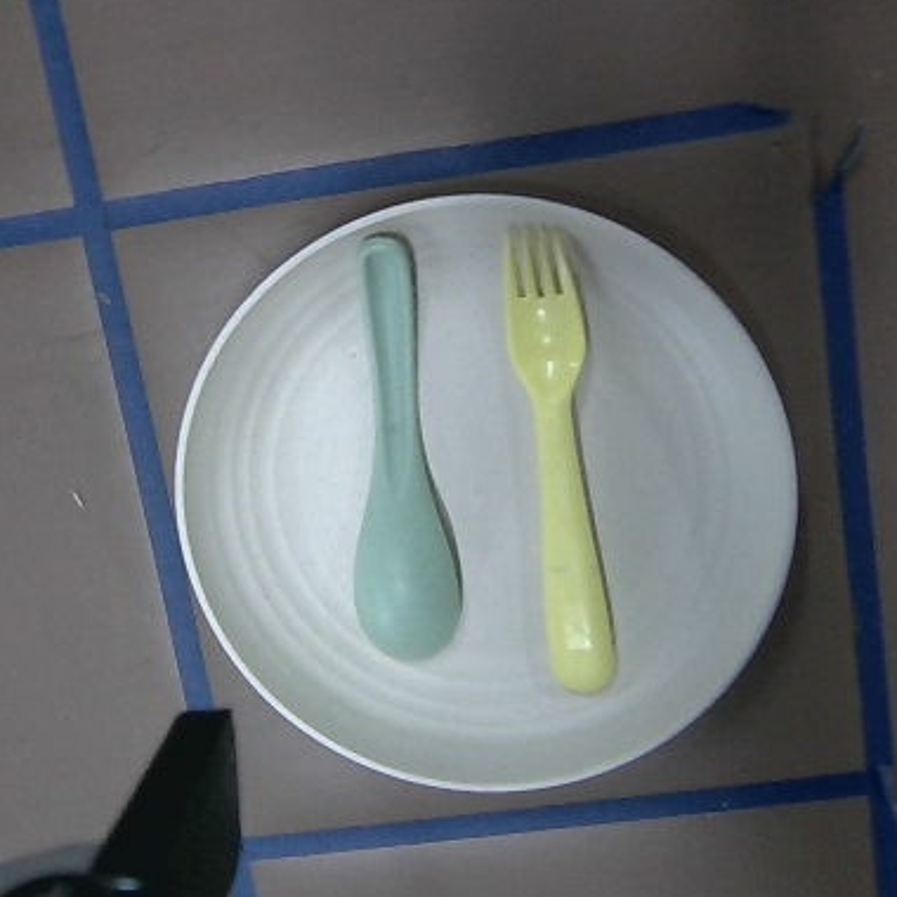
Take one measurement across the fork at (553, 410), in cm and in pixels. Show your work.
True size ≈ 16.2 cm
Edge pixels: (537, 228), (578, 691)
Size in pixels = √((578 − 537)² + (691 − 228)²) = 465 px
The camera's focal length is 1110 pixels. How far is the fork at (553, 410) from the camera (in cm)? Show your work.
Depth = focal length × true size ÷ size in pixels = 1110 × 16.2 ÷ 465 = 38.7 cm
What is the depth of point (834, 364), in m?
0.373
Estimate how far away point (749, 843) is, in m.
0.416
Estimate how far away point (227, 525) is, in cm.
38.3
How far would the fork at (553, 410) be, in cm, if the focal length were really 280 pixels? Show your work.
Depth = focal length × true size ÷ size in pixels = 280 × 16.2 ÷ 465 = 9.8 cm
